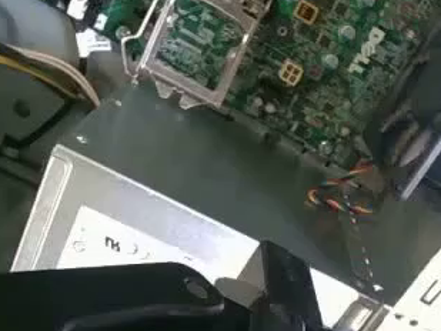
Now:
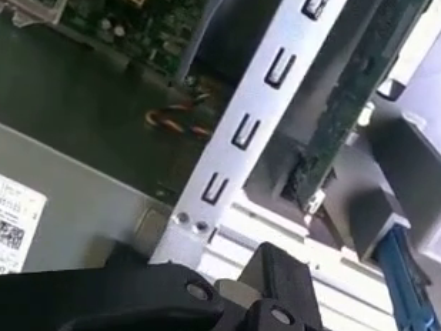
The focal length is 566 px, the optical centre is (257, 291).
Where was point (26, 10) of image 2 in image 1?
[192, 94]
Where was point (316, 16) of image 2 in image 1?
out of view
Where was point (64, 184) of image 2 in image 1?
hidden
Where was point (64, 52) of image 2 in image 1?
[222, 129]
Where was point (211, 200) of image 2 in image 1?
[428, 302]
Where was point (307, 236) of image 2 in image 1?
out of view
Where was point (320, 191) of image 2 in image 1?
out of view
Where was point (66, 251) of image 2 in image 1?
out of view
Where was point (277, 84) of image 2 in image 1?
out of view
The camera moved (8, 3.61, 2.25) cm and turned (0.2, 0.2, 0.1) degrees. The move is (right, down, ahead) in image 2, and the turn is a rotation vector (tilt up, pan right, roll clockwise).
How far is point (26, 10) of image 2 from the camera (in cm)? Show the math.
Match in image 1: (192, 94)
Lens distortion: small
With the camera's turn undone = (192, 94) rotated by (-0.2, -0.2, -0.1) degrees = (190, 96)
Shift in x = 190 − 26 = 164 px
Pixels from centre = 190 − 257 = -67 px
Depth = (focal length × move right − pixels from centre × move ahead) / shift = (566 × 8 − (-67) × 2.25) / 164 = (4528 − (-150.75)) / 164 = 4678.75 / 164 = 28.5 cm
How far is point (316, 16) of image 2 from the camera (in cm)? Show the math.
Match in image 1: out of view, so can't triangulate
Depth by eye ≈ 16.3 cm
